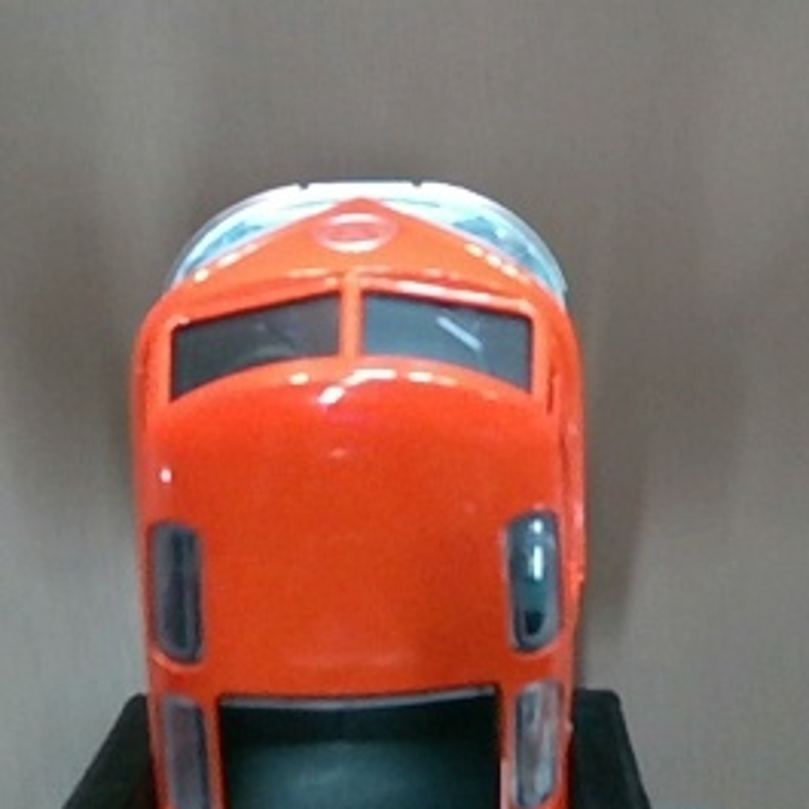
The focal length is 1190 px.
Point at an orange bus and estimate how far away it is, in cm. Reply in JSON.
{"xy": [355, 355], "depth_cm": 11.1}
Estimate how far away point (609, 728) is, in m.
0.15
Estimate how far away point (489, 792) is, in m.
0.12
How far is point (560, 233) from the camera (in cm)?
15.7
